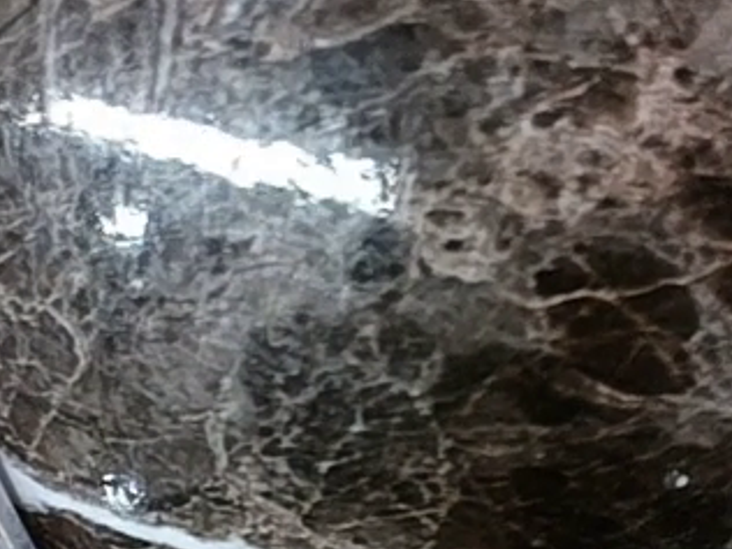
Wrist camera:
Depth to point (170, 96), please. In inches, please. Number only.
3.0
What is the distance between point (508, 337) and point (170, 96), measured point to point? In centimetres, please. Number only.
4.2
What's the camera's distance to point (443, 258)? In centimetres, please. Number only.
7.7
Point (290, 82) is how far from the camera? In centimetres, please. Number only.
7.2
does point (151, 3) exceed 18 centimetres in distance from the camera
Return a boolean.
False
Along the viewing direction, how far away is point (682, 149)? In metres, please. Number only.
0.065
